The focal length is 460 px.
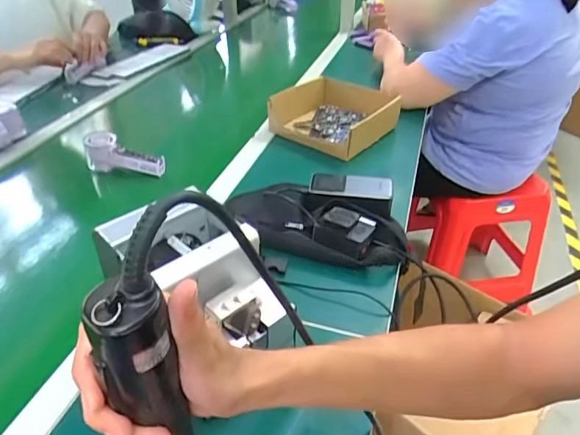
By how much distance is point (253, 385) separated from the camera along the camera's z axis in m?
0.292

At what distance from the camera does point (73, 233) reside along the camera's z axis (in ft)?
2.376

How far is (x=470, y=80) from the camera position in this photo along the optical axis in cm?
102.5

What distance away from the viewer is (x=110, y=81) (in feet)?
4.428

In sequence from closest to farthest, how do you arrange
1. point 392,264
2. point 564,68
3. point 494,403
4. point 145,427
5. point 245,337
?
point 145,427, point 494,403, point 245,337, point 392,264, point 564,68

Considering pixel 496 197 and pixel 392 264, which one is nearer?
pixel 392 264

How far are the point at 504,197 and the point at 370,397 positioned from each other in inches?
43.15

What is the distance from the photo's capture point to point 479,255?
1.820 metres

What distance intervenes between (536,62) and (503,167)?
30.2 cm

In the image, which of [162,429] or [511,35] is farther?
[511,35]

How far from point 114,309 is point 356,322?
419 millimetres

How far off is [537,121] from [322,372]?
1053mm

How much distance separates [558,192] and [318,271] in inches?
80.17

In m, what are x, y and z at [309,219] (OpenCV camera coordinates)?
(0.030, 0.003, 0.689)

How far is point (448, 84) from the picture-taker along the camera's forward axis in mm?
1033

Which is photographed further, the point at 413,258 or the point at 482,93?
the point at 482,93

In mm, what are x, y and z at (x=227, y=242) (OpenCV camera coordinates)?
(-64, 26, 468)

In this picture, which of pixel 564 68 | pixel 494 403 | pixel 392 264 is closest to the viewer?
pixel 494 403

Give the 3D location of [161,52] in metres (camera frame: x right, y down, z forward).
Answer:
(-0.452, -0.579, 1.609)

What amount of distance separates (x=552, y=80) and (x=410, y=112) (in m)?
0.337

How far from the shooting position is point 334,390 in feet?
1.065

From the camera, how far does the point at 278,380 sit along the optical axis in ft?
0.986

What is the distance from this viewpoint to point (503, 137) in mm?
1153
